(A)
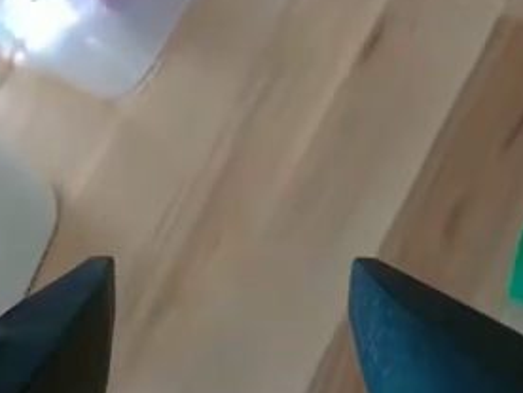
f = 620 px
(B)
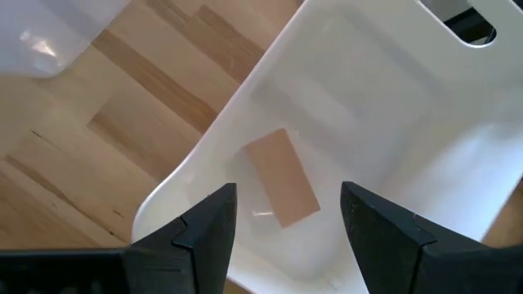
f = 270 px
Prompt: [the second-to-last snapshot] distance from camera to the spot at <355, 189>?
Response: 23.8cm.

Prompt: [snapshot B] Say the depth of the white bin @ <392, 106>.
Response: 20.3cm.

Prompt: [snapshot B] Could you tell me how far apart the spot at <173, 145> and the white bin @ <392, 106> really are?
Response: 16.6cm.

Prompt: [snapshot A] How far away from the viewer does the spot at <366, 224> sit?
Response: 23.1cm.

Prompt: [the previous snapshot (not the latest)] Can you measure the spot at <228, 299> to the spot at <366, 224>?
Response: 5.9cm.

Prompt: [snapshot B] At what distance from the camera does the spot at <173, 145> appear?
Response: 18.4cm.

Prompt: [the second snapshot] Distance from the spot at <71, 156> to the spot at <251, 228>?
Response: 13.1cm.

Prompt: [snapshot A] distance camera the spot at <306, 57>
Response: 26.5cm.

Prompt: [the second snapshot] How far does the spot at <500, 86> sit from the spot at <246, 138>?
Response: 16.2cm.

